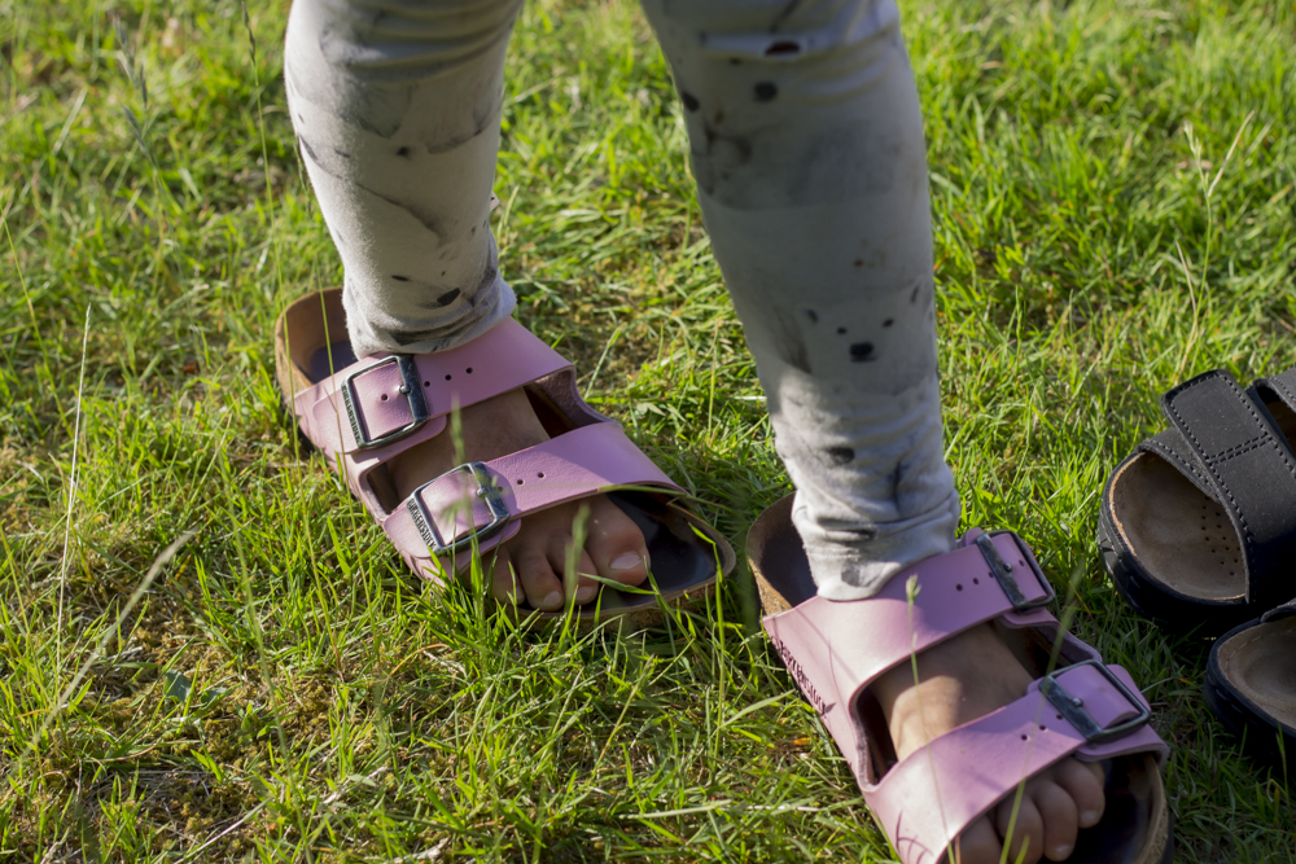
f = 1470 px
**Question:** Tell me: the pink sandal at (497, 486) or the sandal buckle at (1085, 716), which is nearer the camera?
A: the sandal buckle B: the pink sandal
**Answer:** A

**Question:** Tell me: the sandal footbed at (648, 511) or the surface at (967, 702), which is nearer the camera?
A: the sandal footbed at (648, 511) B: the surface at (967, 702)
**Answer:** B

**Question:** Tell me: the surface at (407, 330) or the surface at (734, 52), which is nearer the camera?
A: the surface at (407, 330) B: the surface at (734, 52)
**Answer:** B

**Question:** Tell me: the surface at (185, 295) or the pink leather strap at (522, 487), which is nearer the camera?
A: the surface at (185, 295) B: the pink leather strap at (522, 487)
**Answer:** B

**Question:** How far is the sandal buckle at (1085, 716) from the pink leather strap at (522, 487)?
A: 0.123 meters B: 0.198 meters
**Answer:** B

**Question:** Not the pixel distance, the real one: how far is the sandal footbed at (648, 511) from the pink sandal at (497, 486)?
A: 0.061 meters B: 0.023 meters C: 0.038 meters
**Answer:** A

